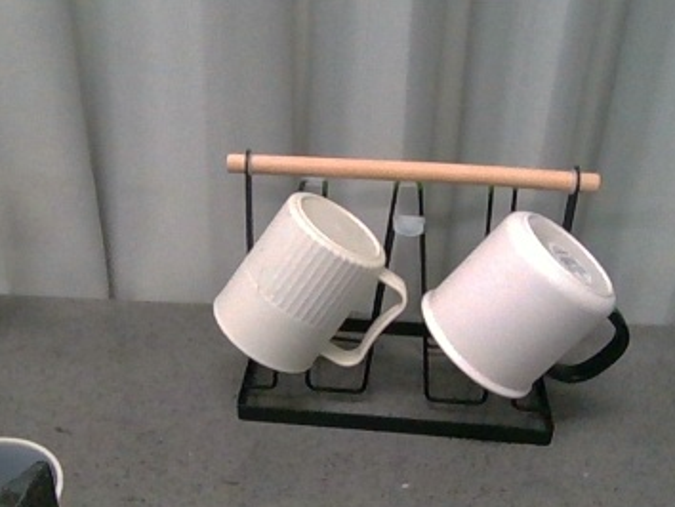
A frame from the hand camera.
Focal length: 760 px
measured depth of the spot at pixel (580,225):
56 centimetres
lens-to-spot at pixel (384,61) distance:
60 centimetres
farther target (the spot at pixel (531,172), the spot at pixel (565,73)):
the spot at pixel (565,73)
